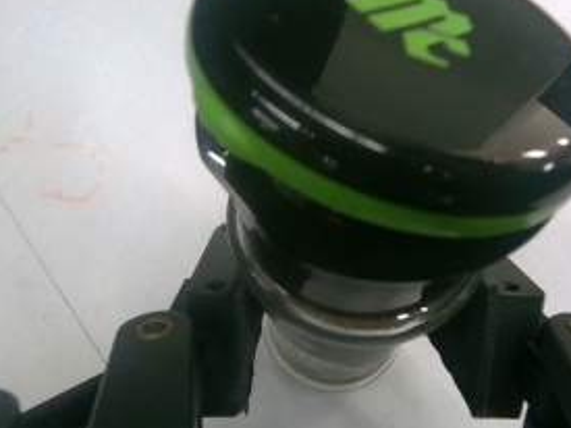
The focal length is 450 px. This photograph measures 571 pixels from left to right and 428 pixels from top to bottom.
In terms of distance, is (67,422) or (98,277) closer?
(67,422)

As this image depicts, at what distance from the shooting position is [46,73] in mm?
196

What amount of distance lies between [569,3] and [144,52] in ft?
0.652

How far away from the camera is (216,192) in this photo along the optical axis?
0.165 meters

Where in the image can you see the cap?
(403,92)

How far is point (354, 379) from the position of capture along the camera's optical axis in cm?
12.5

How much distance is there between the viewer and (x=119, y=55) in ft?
0.657

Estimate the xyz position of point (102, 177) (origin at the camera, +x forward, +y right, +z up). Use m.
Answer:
(0.170, -0.068, 0.013)

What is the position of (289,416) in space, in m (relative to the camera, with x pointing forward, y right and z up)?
(0.128, 0.001, -0.058)

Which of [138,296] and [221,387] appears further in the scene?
[138,296]

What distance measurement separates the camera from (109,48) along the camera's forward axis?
202 millimetres

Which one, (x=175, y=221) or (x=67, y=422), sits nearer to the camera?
(x=67, y=422)

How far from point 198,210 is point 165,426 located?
115 mm

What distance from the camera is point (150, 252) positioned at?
0.155 m

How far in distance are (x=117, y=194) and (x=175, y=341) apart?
0.373 ft

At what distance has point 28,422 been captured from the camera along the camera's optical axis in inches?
2.33

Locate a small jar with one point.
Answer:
[351, 289]

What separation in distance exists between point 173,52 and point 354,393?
157 millimetres

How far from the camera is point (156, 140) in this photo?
17.8 cm
